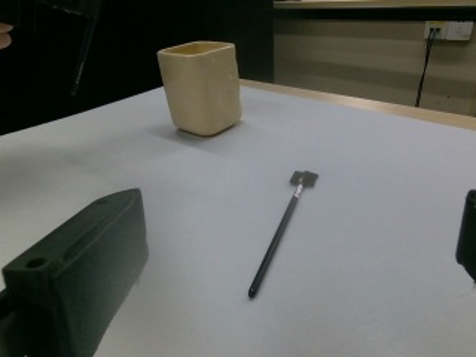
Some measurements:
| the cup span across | 3.9 inches |
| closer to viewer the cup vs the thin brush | The thin brush |
